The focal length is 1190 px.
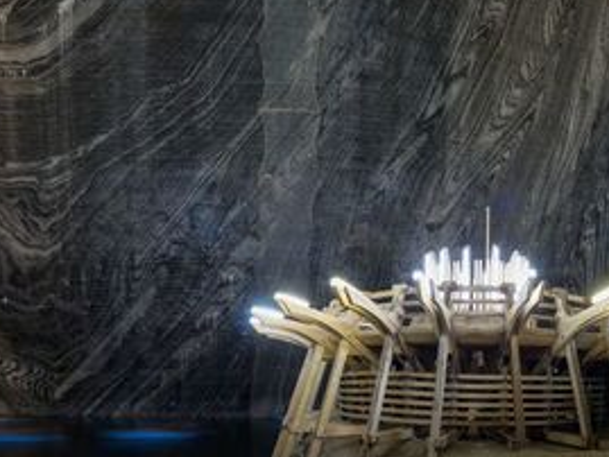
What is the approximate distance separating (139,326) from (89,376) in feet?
4.04

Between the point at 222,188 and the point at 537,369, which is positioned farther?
the point at 222,188

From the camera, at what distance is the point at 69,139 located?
68.7 ft

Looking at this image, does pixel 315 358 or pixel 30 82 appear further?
pixel 30 82

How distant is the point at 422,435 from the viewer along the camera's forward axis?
12.4 meters

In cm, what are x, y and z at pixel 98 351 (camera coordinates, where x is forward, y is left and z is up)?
(2078, 357, -214)

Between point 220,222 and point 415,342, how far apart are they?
8646mm

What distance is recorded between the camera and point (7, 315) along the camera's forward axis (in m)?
20.9

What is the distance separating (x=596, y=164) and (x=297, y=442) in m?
9.20

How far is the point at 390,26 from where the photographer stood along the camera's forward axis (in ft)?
68.9

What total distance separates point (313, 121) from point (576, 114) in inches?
184

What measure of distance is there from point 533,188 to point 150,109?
6.89 m

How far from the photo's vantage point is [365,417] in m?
13.2

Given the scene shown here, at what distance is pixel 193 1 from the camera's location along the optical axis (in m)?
20.9

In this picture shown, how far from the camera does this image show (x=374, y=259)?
20.8m

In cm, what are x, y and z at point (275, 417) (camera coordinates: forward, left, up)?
(2086, 51, -331)

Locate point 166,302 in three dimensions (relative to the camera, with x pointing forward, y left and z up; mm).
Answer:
(20767, 2398, -1279)

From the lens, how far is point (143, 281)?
68.1ft

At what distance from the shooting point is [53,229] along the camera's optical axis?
20917mm

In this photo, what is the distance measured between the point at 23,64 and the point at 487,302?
11481 millimetres
